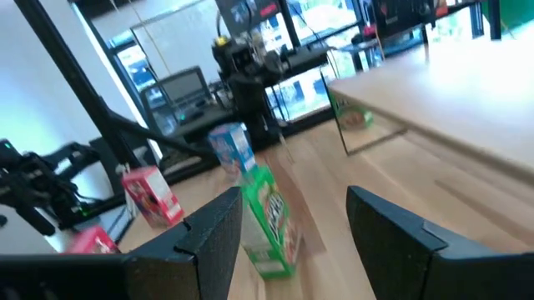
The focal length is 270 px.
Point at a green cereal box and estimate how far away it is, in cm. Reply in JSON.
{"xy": [269, 232], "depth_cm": 30.8}
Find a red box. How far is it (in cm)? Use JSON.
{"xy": [145, 184], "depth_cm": 52.8}
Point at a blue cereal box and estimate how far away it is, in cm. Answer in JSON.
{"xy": [227, 137], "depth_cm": 59.4}
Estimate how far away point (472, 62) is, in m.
0.322
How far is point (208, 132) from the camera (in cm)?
113.1
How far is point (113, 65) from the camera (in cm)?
340.1
